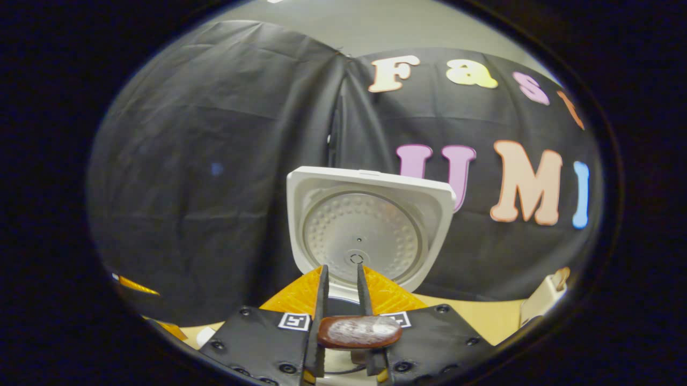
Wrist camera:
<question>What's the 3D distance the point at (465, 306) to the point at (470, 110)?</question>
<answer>The point at (465, 306) and the point at (470, 110) are 32.0 inches apart.</answer>
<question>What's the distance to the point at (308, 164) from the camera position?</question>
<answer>The point at (308, 164) is at a depth of 27.4 inches.</answer>
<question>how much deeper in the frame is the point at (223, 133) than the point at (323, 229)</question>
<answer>In this image, the point at (223, 133) is behind the point at (323, 229) by roughly 10.2 inches.</answer>
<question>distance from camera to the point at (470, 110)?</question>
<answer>From the viewpoint of this photo, the point at (470, 110) is 16.8 inches away.</answer>
